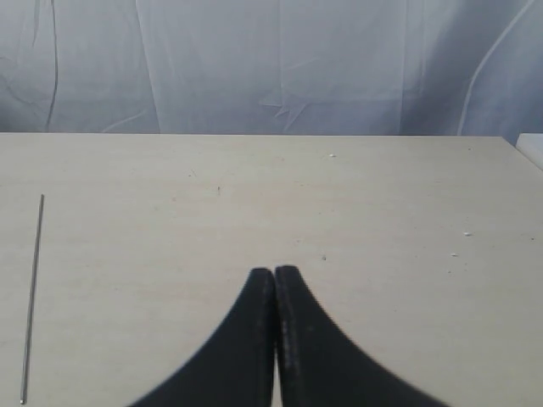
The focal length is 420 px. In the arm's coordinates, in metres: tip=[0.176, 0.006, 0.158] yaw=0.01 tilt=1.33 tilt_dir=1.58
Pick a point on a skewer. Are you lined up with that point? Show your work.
Skewer: at (31, 297)
Where the gripper would land if lowered vertically: below the image
Offset right in the image ≈ -0.212 m
Offset up in the image ≈ 0.188 m
Image right, in the arm's axes = (cos(yaw), sin(yaw)) = (cos(0.01), sin(0.01)) = (1.000, 0.010)
Image up, in the arm's axes = (-sin(yaw), cos(yaw)) = (-0.010, 1.000)
Move = offset right × image right + offset up × image up = -0.212 × (1.000, 0.010) + 0.188 × (-0.010, 1.000) = (-0.214, 0.186) m
Goal = tip + move = (0.176, 0.006) + (-0.214, 0.186) = (-0.038, 0.192) m
Length of the move = √((-0.214)² + 0.186²) = 0.284 m
Lined up (within 0.02 m)? 0.284 ≥ 0.02, so no
